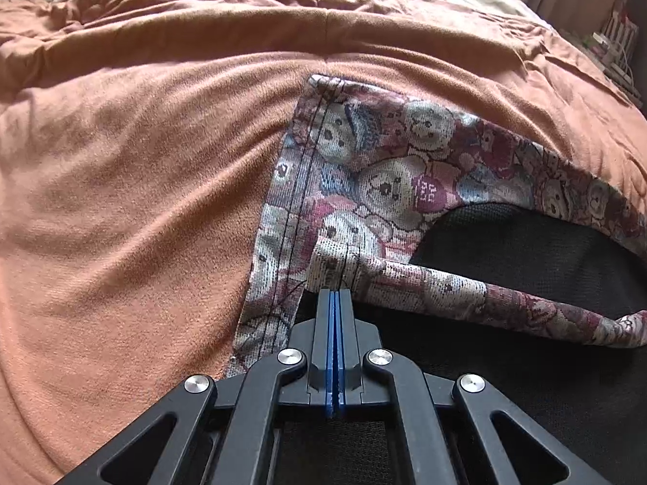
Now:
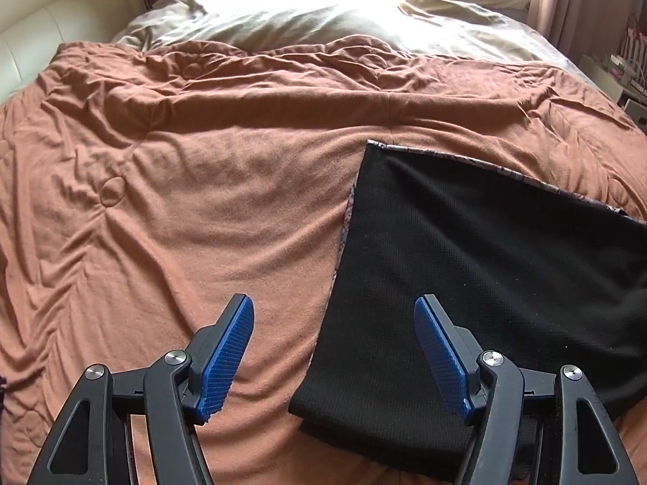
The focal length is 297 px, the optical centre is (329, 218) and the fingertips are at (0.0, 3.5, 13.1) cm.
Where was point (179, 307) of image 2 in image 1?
[0, 353]
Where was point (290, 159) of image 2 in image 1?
[151, 103]
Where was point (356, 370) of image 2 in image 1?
out of view
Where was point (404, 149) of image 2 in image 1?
[350, 84]
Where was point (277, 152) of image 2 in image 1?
[136, 94]
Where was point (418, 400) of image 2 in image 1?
out of view
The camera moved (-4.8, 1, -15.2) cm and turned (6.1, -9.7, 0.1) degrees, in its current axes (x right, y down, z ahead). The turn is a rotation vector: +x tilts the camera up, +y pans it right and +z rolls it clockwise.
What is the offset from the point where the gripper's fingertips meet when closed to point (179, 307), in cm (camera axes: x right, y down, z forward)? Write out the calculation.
Same point in image 1: (0, 353)
Lens distortion: too large to triangulate
Estimated depth ≈ 25.5 cm
Right of the camera ≈ -14.7 cm
Down from the camera ≈ 8.7 cm
From the fingertips = (right, down, depth) - fingertips = (-14.7, 8.7, 25.5) - (0.0, 3.5, 13.1) = (-14.7, 5.2, 12.4) cm
Between the fingers? no
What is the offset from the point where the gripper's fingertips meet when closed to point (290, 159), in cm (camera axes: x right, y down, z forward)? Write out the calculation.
Same point in image 1: (151, 103)
Lens distortion: too large to triangulate
Estimated depth ≈ 34.9 cm
Right of the camera = (x - centre x) × depth / focal length = (290 - 329) × 34.9 / 297 = -4.6 cm
Down from the camera = (y - centre y) × depth / focal length = (159 - 218) × 34.9 / 297 = -6.9 cm
From the fingertips = (right, down, depth) - fingertips = (-4.6, -6.9, 34.9) - (0.0, 3.5, 13.1) = (-4.6, -10.4, 21.8) cm
Between the fingers? no
